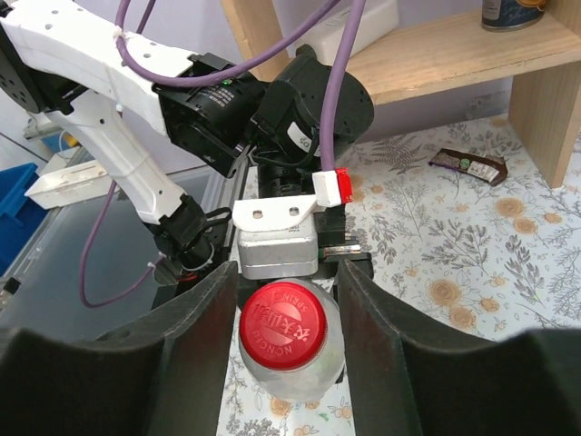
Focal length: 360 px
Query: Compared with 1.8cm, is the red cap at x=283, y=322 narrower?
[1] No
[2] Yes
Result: 1
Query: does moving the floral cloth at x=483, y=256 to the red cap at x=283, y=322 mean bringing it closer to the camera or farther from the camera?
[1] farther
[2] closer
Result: 2
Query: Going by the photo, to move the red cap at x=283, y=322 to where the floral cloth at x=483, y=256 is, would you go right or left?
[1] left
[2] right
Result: 2
